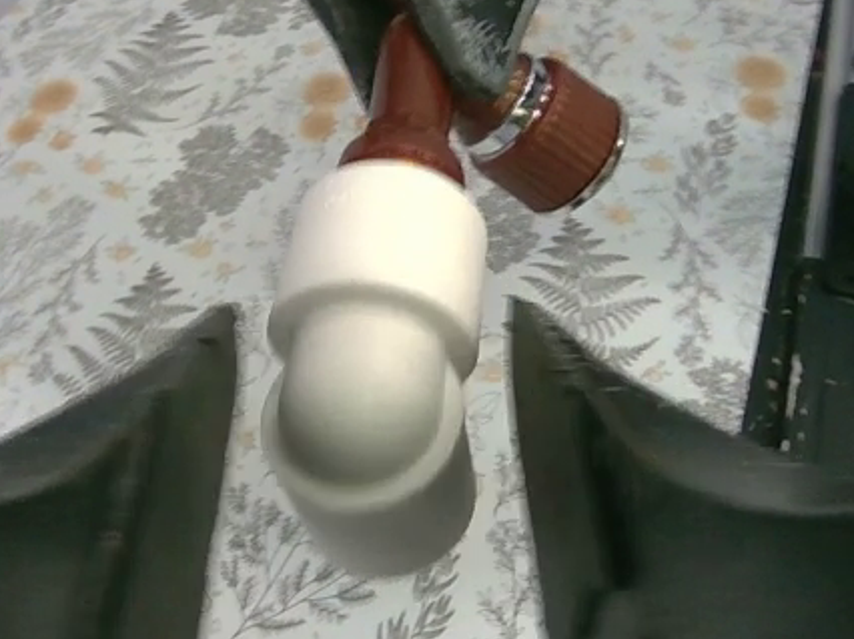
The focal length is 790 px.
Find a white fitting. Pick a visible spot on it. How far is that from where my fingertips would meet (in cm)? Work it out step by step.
Where the fingertips would meet: at (374, 328), depth ~ 14.9 cm
White fitting: at (379, 297), depth ~ 12.2 cm
Forward = object depth - fingertip depth = 12.2 - 14.9 = -2.7 cm
Right of the fingertips ~ 0.1 cm
Down from the fingertips ~ -0.8 cm
Total distance = sqrt(forward**2 + right**2 + down**2) = sqrt((-2.7)**2 + 0.1**2 + (-0.8)**2) = 2.8 cm
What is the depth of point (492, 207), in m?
0.577
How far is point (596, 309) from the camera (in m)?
0.521
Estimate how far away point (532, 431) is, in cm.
12.8
